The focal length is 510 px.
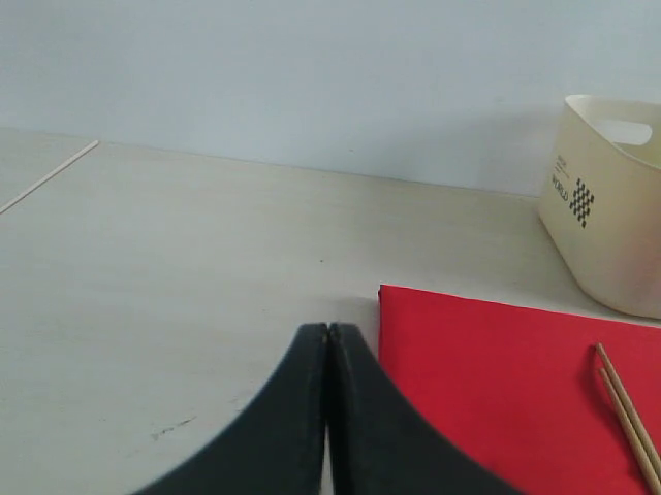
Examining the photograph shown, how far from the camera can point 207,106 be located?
54.4 cm

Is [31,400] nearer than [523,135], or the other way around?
[31,400]

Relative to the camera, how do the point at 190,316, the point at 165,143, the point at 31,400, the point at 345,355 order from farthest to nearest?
the point at 165,143
the point at 190,316
the point at 31,400
the point at 345,355

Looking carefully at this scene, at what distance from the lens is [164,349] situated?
1.047 ft

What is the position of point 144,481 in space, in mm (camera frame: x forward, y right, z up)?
(246, -88, -123)

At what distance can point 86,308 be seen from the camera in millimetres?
346

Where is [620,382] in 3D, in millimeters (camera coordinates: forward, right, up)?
(307, 174, -94)

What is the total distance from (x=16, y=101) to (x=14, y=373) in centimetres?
39.5

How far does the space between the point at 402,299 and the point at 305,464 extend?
0.996 feet

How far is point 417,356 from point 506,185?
11.58 inches

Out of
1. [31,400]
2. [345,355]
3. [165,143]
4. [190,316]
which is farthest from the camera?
[165,143]

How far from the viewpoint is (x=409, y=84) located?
1.651 ft

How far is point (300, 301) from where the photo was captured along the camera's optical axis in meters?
0.368

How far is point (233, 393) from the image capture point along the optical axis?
29.3cm

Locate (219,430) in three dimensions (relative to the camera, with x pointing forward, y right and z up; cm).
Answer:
(27.2, -5.8, -10.9)

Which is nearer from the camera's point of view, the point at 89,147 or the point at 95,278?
the point at 95,278

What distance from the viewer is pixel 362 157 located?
55.1cm

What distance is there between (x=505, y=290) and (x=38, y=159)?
480mm

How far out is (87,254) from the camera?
399 mm

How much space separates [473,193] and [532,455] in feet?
1.054

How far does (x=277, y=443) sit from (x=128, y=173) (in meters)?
0.505

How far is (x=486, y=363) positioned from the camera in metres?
0.316
